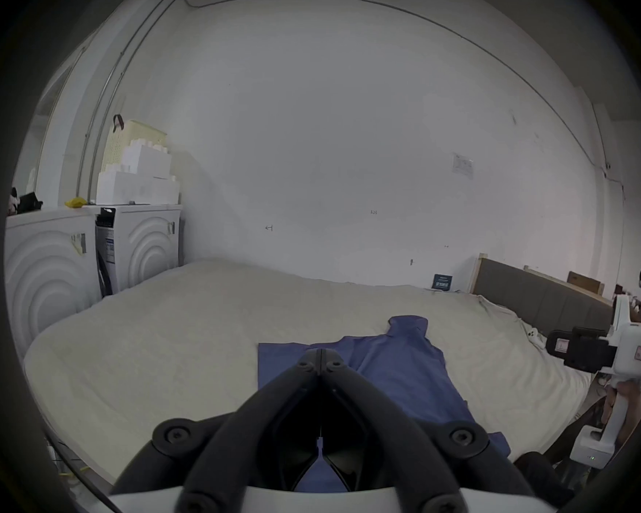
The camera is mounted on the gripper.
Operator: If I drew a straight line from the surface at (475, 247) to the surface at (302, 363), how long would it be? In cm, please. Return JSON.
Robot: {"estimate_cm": 179}
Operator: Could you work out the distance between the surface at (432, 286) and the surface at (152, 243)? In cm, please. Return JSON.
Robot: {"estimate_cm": 185}
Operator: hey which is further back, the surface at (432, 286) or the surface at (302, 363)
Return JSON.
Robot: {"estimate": "surface at (432, 286)"}
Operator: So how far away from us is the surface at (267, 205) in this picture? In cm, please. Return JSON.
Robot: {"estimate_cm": 126}
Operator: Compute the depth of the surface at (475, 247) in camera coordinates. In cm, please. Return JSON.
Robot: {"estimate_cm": 137}
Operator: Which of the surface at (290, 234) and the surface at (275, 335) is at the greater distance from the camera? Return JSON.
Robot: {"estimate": "surface at (290, 234)"}
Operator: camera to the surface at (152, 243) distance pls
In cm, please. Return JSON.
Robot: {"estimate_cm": 88}
